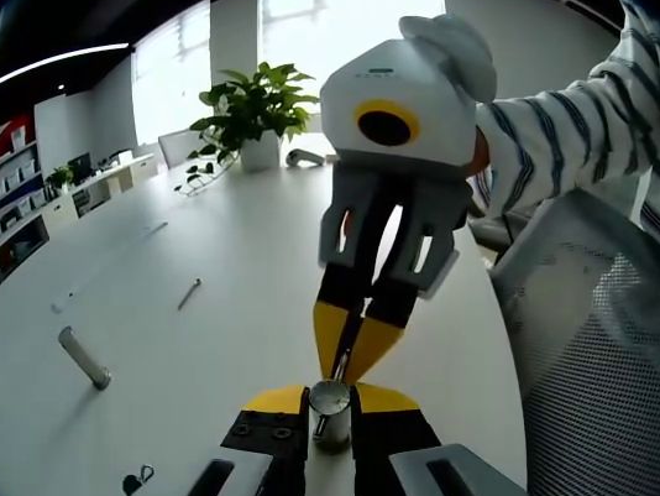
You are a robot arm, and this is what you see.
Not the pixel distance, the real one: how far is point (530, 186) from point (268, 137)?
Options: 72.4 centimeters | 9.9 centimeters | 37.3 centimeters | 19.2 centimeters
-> 72.4 centimeters
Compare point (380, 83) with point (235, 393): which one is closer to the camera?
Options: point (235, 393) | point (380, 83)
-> point (380, 83)
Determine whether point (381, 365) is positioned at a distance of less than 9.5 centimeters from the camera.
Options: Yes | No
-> No
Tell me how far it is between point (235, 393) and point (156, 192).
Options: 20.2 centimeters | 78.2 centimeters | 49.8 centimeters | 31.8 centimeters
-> 78.2 centimeters
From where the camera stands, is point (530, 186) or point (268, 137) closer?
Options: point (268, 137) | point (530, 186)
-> point (530, 186)
